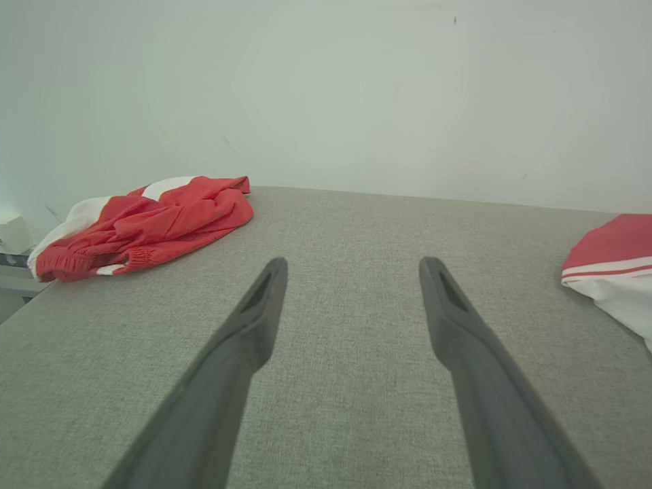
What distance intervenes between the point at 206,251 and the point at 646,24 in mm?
738

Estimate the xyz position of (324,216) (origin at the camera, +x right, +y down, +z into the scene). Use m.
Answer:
(0.000, -0.034, 0.399)

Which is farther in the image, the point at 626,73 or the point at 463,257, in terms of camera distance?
the point at 626,73

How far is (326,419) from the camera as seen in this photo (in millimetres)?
189

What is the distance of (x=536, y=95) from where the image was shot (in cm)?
53.7

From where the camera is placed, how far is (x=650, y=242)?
0.233 meters

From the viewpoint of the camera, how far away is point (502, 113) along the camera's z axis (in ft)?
1.830

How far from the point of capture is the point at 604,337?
225 mm

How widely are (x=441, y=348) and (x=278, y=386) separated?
15.2 cm

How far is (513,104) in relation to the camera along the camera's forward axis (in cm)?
54.9

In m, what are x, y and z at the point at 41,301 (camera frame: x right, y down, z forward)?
(-0.251, 0.050, 0.293)

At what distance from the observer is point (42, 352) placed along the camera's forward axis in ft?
0.786

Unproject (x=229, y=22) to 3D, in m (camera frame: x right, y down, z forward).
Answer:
(-0.161, -0.371, 0.561)

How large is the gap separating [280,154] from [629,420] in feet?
2.009

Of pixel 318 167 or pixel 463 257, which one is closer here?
pixel 463 257

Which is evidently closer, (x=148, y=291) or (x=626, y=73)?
(x=148, y=291)

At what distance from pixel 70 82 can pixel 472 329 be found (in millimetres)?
834

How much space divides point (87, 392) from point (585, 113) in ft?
2.505

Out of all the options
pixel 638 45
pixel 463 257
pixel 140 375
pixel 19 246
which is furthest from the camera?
pixel 19 246

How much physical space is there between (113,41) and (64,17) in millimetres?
94

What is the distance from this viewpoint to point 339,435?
0.181 meters

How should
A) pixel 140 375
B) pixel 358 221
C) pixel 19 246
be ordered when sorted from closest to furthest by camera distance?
pixel 140 375 < pixel 358 221 < pixel 19 246

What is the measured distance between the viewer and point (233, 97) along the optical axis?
2.006ft
